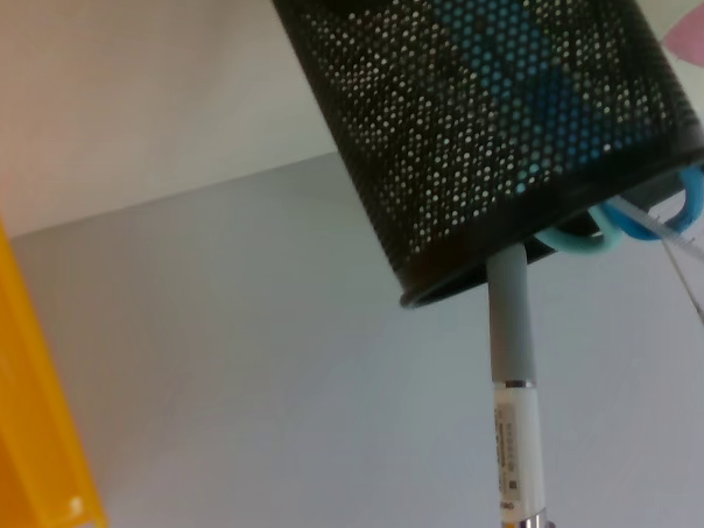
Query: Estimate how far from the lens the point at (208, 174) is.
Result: About 0.330 m
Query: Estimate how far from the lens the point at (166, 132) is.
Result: About 0.270 m
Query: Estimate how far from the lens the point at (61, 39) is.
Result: About 0.192 m
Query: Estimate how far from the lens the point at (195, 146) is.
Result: About 0.293 m
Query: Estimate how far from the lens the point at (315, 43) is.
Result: About 0.171 m
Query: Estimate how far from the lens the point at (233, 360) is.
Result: About 0.325 m
